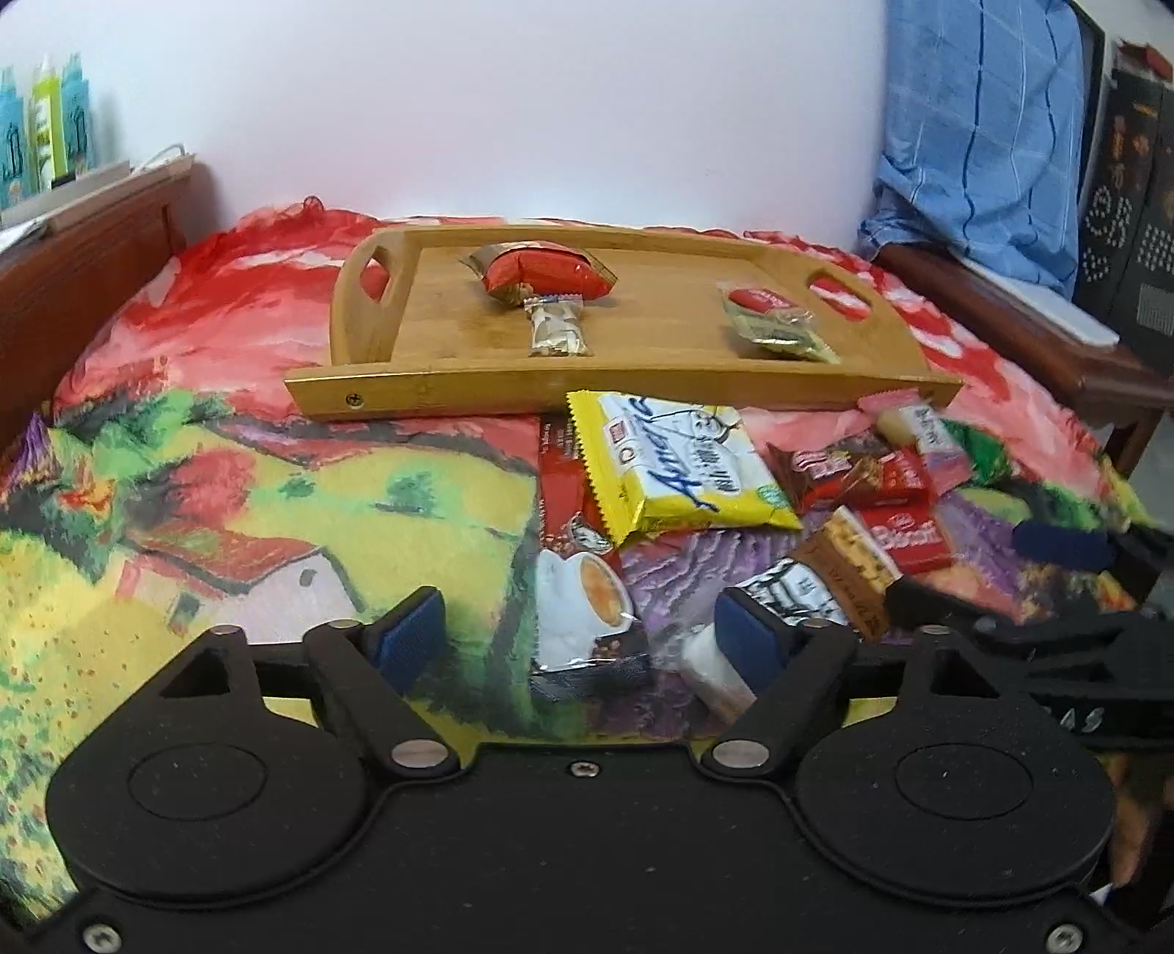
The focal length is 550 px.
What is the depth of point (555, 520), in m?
0.192
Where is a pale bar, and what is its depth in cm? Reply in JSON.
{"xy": [558, 330], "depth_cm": 27.0}
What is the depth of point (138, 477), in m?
0.200
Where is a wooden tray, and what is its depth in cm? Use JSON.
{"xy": [440, 381], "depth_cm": 23.0}
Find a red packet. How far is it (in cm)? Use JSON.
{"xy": [539, 271], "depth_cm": 31.0}
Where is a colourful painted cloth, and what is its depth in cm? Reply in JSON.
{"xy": [257, 514], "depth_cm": 19.3}
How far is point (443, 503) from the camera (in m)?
0.207
